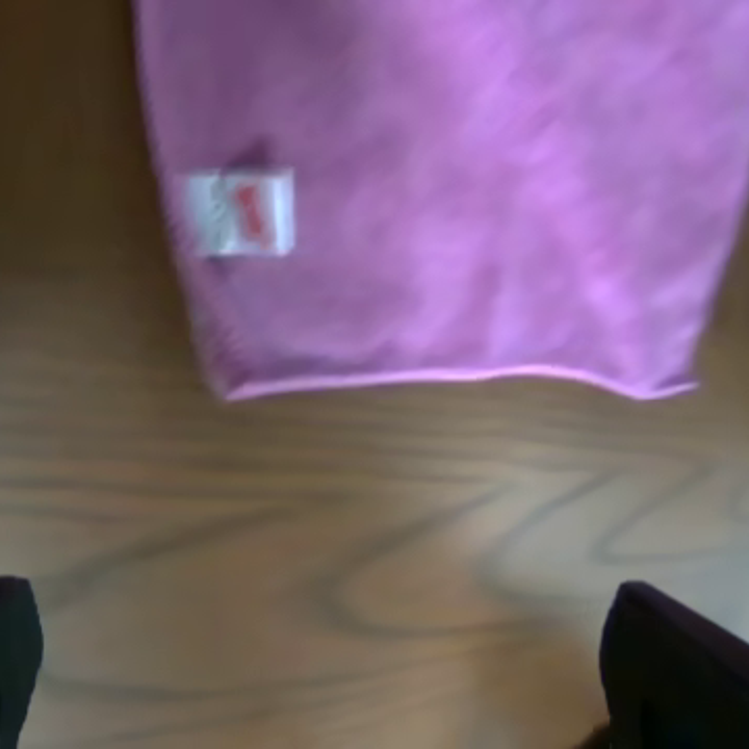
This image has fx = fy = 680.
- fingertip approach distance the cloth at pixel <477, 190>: 15.9 centimeters.
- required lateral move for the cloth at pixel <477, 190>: Right.
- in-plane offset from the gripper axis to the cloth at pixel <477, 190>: Right 5.4 centimeters / up 2.9 centimeters.
